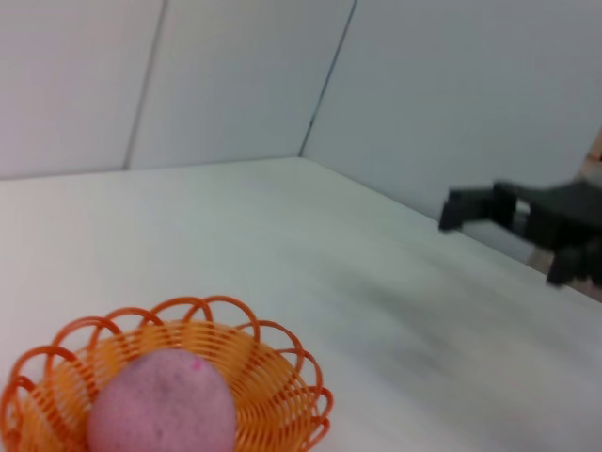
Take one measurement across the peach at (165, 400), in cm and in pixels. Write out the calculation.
Real size ~ 5.8 cm
Edges: (96, 400), (232, 400)
Apparent size = 232 - 96 = 136 px
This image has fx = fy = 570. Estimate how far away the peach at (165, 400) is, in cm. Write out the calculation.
Depth = focal length * real size / apparent size = 570 * 5.8 / 136 = 24.3 cm
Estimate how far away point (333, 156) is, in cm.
91.3
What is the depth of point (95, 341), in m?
0.282
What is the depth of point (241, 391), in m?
0.325
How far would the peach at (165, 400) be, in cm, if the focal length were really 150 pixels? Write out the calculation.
Depth = focal length * real size / apparent size = 150 * 5.8 / 136 = 6.4 cm
